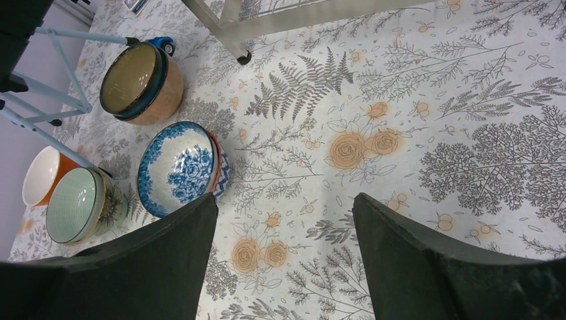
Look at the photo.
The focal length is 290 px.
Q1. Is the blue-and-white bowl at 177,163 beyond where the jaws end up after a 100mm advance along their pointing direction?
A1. Yes.

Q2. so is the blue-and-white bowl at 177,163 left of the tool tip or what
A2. Yes.

